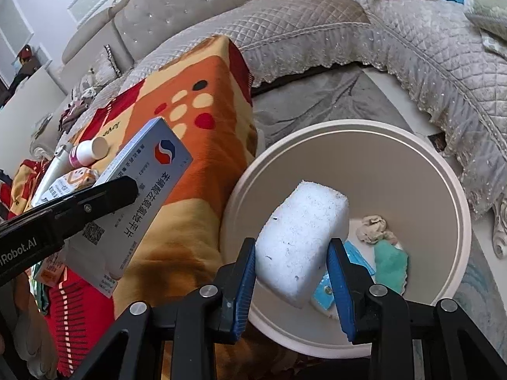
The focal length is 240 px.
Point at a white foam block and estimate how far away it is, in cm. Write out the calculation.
Position in the image: (293, 241)
Edges: (268, 220), (326, 255)
Size in pixels = √((326 − 268)² + (255 − 220)²) = 68 px
Real size ≈ 3.3 cm
Depth = focal length × real size ÷ size in pixels = 240 × 3.3 ÷ 68 = 11.6 cm
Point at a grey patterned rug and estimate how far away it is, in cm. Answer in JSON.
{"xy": [342, 92], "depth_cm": 97.3}
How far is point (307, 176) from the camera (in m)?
0.344
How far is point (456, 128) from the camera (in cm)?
49.5
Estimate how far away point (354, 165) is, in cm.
33.3
